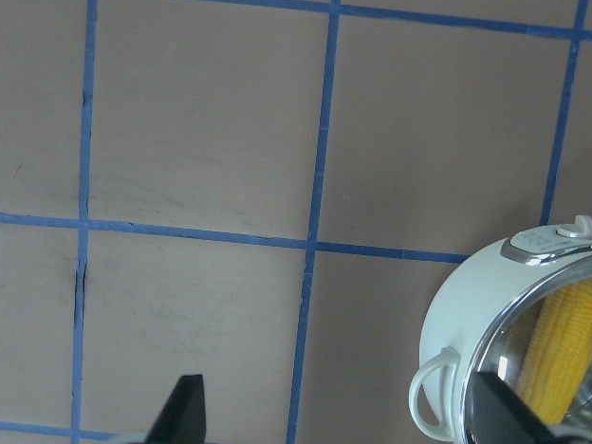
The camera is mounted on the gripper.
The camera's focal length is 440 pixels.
<question>please estimate depth for the surface at 286,249
I need it in cm.</question>
<answer>Maybe 46.6 cm.</answer>
<question>Point to a pot, then give the depth in cm.</question>
<answer>459,310, 38.6 cm</answer>
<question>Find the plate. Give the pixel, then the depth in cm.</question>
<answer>I can't answer that: there isn't a plate in the photo.</answer>
